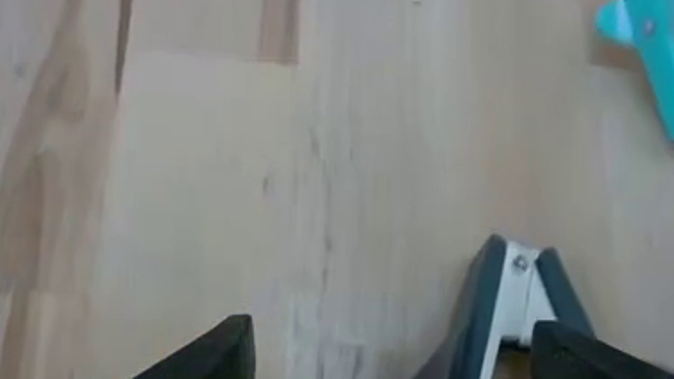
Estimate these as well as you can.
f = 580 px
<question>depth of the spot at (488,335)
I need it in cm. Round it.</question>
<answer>13 cm.</answer>
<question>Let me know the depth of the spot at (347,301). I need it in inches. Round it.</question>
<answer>5 in.</answer>
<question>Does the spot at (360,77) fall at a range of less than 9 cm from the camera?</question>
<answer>No.</answer>
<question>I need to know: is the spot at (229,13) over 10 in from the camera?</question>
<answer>No.</answer>
